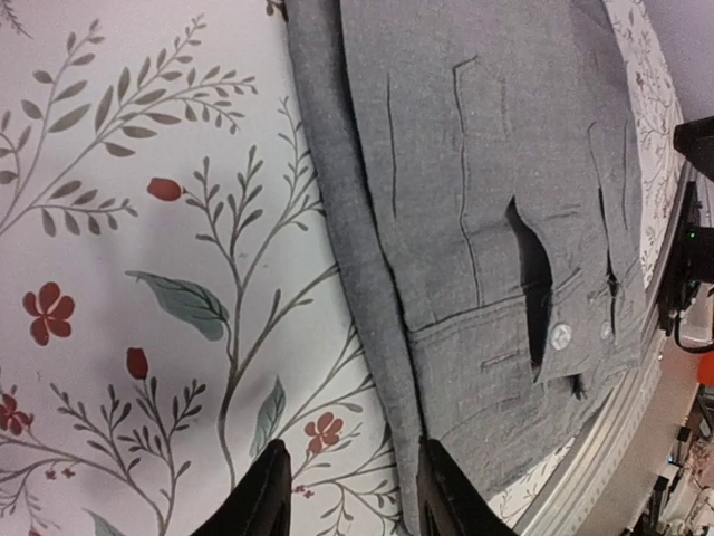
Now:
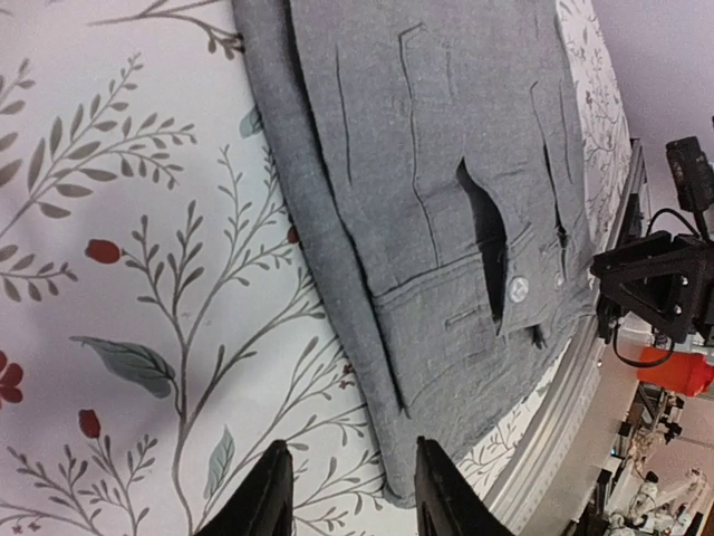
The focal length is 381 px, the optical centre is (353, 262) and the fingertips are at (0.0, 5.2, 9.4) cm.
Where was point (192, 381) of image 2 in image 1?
[246, 325]
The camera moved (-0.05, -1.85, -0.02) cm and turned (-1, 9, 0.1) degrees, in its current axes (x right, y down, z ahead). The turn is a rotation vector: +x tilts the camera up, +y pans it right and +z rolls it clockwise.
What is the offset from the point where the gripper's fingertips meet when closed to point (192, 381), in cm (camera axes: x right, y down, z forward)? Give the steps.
In image 1: (246, 325)
Lens distortion: too large to triangulate
Depth ≈ 10.2 cm
Right of the camera ≈ -4.8 cm
Down from the camera ≈ 3.5 cm
From the fingertips = (right, down, depth) − fingertips = (-4.8, 3.5, 10.2) − (0.0, 5.2, 9.4) = (-4.8, -1.7, 0.8) cm
Would the fingertips close on that exact spot? maybe
